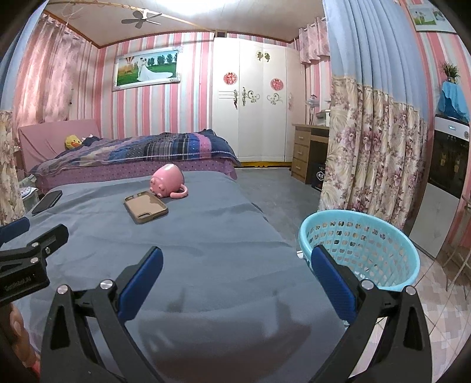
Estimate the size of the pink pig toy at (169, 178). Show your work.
Actual span ≈ 8.4 cm
Opposite edges: (169, 163), (169, 196)
Span in the image = 196 - 163 = 33 px
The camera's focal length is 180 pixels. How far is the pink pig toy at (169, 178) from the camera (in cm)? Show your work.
Distance from the camera = focal length × actual span / span in the image = 180 × 8.4 / 33 = 45.8 cm
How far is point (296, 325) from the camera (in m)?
0.14
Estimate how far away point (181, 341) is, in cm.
12.5
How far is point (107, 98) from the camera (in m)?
2.41
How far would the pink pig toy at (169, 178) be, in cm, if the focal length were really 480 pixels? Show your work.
Distance from the camera = focal length × actual span / span in the image = 480 × 8.4 / 33 = 122.2 cm
